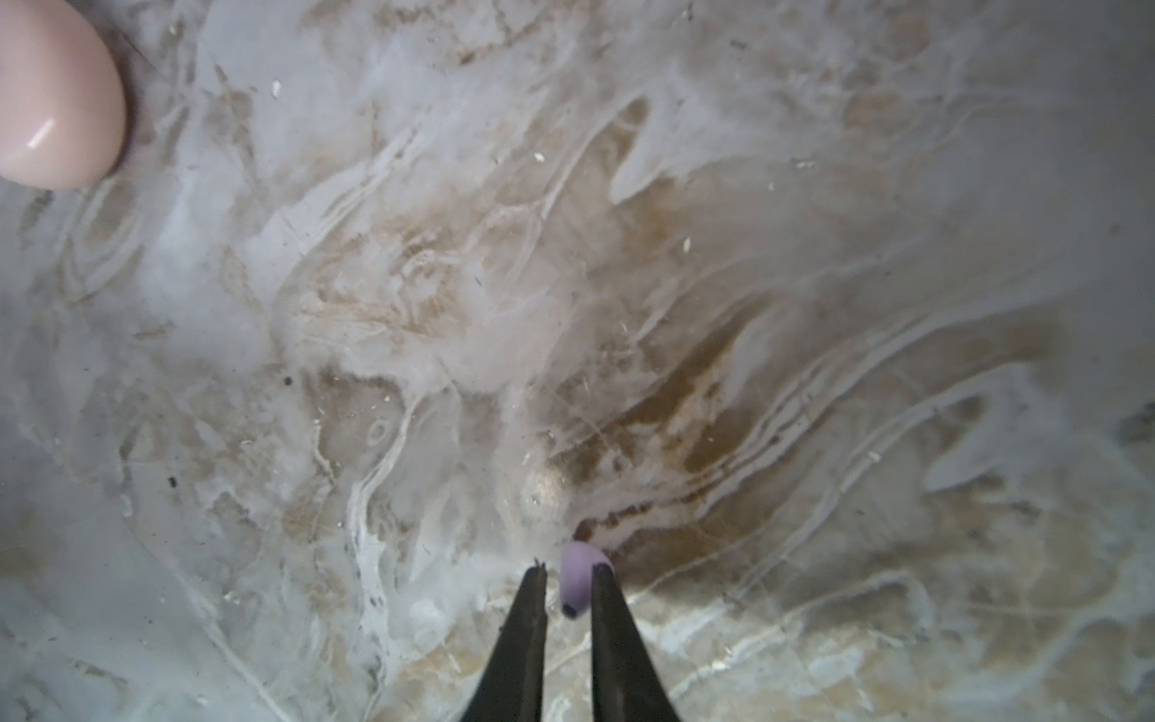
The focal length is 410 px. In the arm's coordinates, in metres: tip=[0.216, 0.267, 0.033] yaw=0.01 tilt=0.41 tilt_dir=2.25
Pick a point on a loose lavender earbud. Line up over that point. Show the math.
Loose lavender earbud: at (578, 577)
Spot straight below the gripper: (581, 541)
Error right in the image ≈ 0.000 m
Error up in the image ≈ -0.007 m
Image right, in the arm's axes = (cos(yaw), sin(yaw)) = (cos(0.01), sin(0.01)) = (1.000, 0.010)
Image up, in the arm's axes = (-sin(yaw), cos(yaw)) = (-0.010, 1.000)
Move = error right · image right + error up · image up = 0.000 · (1.000, 0.010) + (-0.007) · (-0.010, 1.000) = (0.000, -0.007) m
New position = tip + move = (0.216, 0.267) + (0.000, -0.007) = (0.216, 0.260) m
Distance to move = √(0.000² + (-0.007)²) = 0.007 m
Lined up before the move (within 0.02 m)? 0.007 < 0.02, so yes
